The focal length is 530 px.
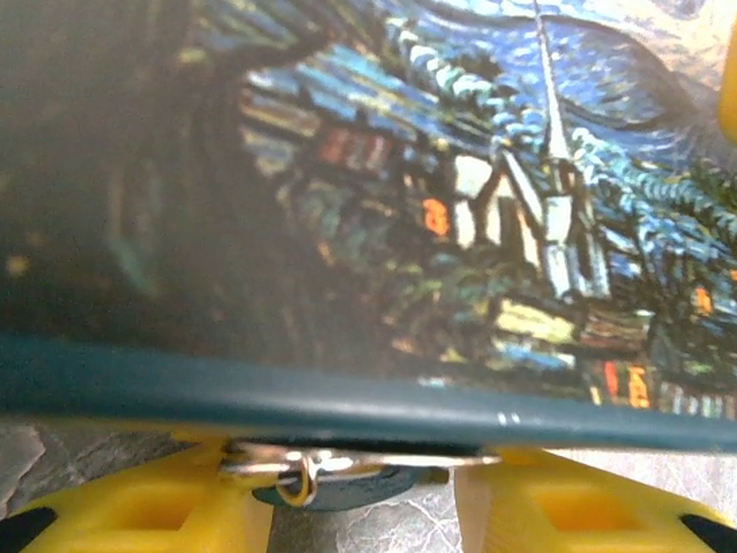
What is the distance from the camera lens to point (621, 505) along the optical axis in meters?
0.068

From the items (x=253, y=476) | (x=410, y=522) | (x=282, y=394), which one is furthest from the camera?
(x=410, y=522)

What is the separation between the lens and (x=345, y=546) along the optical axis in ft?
0.345

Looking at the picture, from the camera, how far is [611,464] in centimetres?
15.3

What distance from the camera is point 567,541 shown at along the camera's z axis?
60 millimetres

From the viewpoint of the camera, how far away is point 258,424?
0.148 feet

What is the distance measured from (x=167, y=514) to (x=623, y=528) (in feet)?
0.195

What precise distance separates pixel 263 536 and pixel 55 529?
36mm

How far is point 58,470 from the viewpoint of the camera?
0.083m

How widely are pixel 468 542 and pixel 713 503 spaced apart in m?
0.133

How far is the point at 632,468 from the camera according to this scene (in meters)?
0.158

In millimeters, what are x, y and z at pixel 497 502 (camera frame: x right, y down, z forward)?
(17, 29, 70)

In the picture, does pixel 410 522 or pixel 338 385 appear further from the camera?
pixel 410 522

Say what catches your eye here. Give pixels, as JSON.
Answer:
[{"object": "small teal padlock", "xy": [353, 487]}, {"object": "starry-night tin", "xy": [499, 205]}, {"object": "silvery metal strip", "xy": [377, 459]}, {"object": "small ring", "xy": [297, 482]}]

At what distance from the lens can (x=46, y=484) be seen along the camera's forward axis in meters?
0.082

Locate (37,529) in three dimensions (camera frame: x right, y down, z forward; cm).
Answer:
(-3.8, 2.9, 6.1)

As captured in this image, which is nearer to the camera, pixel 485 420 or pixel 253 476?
pixel 485 420
